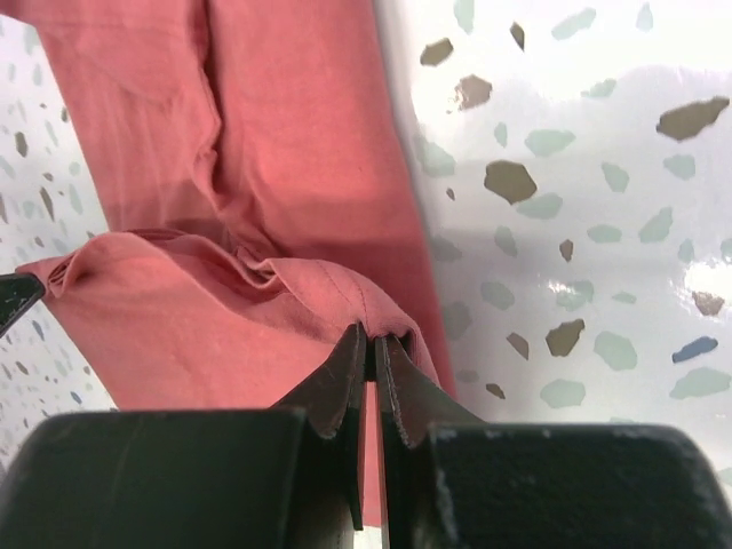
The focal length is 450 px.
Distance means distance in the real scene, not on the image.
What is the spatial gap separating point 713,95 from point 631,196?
0.124 ft

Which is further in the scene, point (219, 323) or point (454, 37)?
point (219, 323)

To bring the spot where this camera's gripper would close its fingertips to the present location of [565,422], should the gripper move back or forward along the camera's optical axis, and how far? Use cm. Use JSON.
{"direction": "back", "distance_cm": 11.6}

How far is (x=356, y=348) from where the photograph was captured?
117 millimetres

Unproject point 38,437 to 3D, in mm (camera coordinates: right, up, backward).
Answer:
(-25, -12, -33)

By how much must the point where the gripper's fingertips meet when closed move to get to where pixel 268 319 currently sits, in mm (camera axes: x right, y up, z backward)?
(-47, 1, -54)

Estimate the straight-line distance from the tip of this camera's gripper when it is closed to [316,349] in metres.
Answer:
0.06

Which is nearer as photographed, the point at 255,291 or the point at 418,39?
the point at 418,39

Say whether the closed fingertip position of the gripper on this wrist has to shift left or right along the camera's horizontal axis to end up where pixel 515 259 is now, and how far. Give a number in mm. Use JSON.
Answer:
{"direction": "right", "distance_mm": 61}

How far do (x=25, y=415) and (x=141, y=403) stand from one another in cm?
34.8

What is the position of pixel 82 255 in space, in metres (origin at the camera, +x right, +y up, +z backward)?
(-0.150, 0.013, -0.228)

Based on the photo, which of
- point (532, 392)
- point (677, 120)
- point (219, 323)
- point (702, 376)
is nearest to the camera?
point (677, 120)

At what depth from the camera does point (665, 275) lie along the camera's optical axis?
0.545ft

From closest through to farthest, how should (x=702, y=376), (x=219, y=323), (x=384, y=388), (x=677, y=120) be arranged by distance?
1. (x=384, y=388)
2. (x=677, y=120)
3. (x=702, y=376)
4. (x=219, y=323)

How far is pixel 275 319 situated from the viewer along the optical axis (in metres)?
0.20

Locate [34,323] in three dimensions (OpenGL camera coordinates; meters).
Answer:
(-0.322, -0.039, -0.420)

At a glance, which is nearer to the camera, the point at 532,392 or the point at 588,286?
the point at 588,286

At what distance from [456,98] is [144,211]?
0.680ft

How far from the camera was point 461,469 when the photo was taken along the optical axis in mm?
32

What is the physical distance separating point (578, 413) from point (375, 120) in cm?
15.5

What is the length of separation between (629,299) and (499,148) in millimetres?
78

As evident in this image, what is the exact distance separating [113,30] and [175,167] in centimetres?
7.4

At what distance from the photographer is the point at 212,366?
0.25 m

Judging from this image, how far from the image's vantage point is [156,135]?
0.26 metres

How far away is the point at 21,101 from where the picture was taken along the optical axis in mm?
314

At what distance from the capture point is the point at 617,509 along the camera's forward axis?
30 mm

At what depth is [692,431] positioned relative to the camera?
180 millimetres
